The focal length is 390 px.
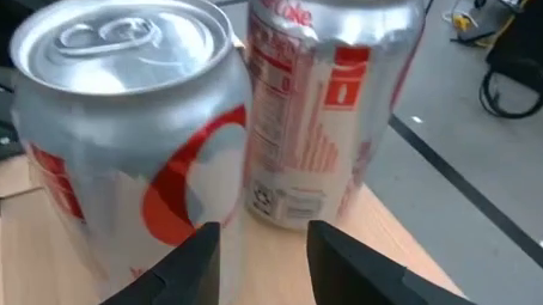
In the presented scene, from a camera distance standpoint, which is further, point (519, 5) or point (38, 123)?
point (519, 5)

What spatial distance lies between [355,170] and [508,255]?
4.830 ft

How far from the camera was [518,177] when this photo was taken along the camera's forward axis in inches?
65.96

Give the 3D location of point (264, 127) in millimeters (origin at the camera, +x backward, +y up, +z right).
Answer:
(-168, 11, -3)

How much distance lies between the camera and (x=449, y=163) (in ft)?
5.612

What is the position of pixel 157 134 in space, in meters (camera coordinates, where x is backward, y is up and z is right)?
(-0.098, 0.005, -0.030)

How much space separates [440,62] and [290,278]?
239.0 centimetres

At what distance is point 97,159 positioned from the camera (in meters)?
0.098

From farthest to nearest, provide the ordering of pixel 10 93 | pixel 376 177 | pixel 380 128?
pixel 376 177
pixel 10 93
pixel 380 128

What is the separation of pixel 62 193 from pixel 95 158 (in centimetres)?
2.1

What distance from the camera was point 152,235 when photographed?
0.388ft

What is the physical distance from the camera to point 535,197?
159.8 centimetres

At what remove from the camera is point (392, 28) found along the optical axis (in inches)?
5.32

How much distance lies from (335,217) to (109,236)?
0.390 feet

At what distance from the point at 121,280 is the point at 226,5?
108.74 inches

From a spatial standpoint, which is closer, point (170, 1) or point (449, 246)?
point (170, 1)

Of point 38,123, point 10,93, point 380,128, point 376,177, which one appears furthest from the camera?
point 376,177

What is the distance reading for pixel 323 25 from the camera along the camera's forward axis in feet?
0.432

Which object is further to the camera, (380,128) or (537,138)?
(537,138)

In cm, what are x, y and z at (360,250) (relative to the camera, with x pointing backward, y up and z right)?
(-8.7, -2.2, 1.9)

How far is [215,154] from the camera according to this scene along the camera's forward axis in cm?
11.1

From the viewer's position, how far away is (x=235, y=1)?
8.913 feet

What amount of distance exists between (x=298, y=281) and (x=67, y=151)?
12.8cm
